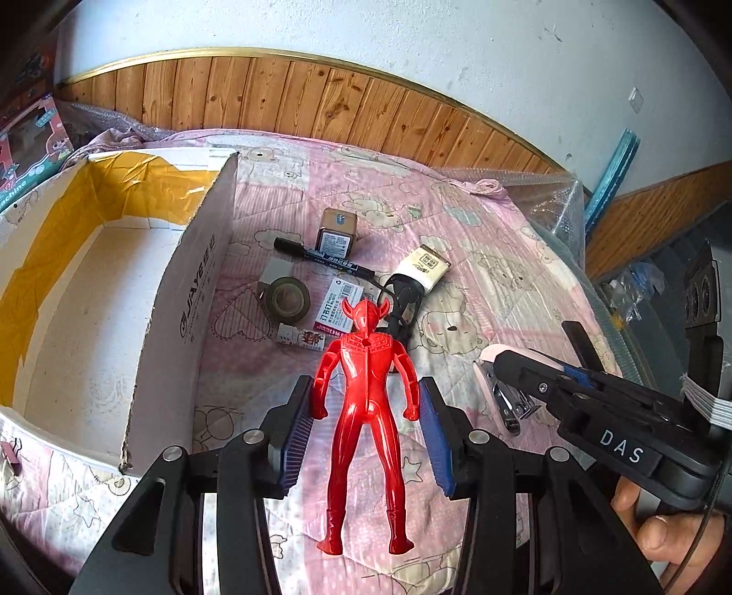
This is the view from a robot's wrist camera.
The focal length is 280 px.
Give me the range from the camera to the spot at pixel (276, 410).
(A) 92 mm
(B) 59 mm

(A)

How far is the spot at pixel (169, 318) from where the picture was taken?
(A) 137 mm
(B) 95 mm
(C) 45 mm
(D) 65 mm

(A)

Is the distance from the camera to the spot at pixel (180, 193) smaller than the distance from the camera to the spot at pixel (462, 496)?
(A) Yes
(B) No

(B)

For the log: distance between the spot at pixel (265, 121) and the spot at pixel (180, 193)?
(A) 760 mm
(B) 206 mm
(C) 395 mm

(C)

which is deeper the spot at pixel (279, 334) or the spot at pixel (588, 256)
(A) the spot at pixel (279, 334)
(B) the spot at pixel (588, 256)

(B)

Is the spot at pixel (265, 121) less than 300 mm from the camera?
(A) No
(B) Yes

(A)

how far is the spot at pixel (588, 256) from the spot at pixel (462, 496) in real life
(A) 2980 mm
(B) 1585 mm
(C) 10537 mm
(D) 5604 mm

(B)

